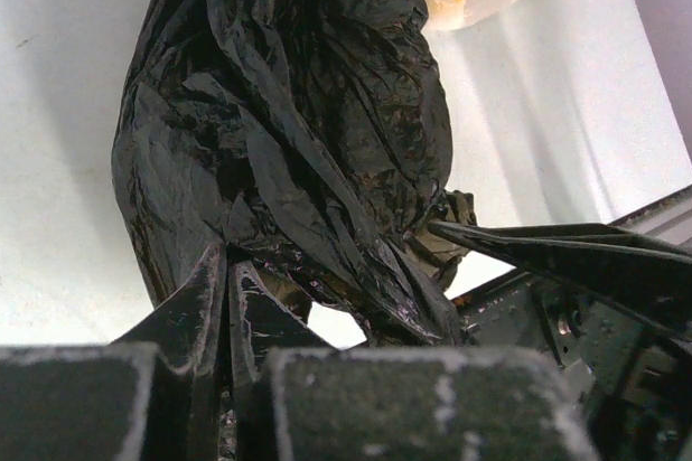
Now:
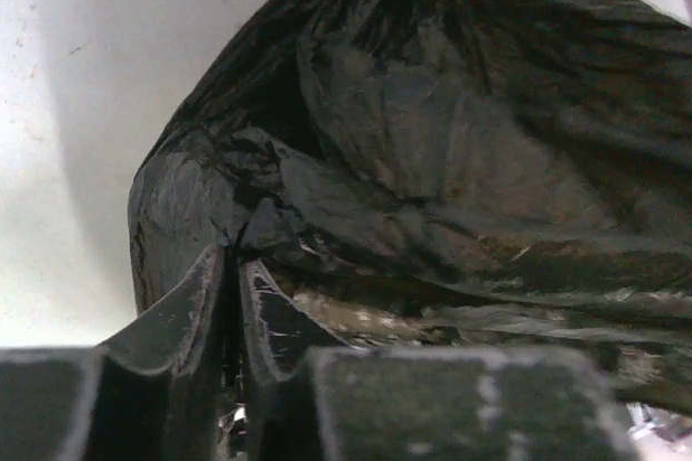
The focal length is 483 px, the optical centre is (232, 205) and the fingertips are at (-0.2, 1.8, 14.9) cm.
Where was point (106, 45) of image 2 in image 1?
[57, 37]
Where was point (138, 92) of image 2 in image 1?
[91, 84]
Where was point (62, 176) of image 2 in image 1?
[17, 175]
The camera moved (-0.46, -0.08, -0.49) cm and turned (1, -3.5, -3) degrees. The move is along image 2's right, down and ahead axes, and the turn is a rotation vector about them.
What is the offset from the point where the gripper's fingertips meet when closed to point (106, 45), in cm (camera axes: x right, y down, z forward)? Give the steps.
In image 1: (57, 37)
Lens distortion: small
With the camera's turn undone = (57, 37) rotated by (-1, 3.5, 3) degrees = (99, 42)
Disparity in x = 99 - 106 = -7 px, too small to triangulate
Depth by eye ≈ 32.1 cm
Right of the camera = (x - centre x) × depth / focal length = (106 - 232) × 32.1 / 483 = -8.4 cm
Down from the camera = (y - centre y) × depth / focal length = (45 - 205) × 32.1 / 483 = -10.6 cm
From the fingertips = (right, down, depth) - fingertips = (-8.4, -10.6, 32.1) - (-0.2, 1.8, 14.9) = (-8.2, -12.4, 17.2) cm
Between the fingers? no
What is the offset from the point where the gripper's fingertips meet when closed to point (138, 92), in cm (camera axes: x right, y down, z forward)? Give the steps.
In image 1: (91, 84)
Lens distortion: small
With the camera's turn undone = (91, 84) rotated by (-1, 3.5, 3) degrees = (129, 88)
Disparity in x = 129 - 138 = -9 px, too small to triangulate
Depth by eye ≈ 32.4 cm
Right of the camera = (x - centre x) × depth / focal length = (138 - 232) × 32.4 / 483 = -6.3 cm
Down from the camera = (y - centre y) × depth / focal length = (92 - 205) × 32.4 / 483 = -7.6 cm
From the fingertips = (right, down, depth) - fingertips = (-6.3, -7.6, 32.4) - (-0.2, 1.8, 14.9) = (-6.1, -9.4, 17.5) cm
Between the fingers? no
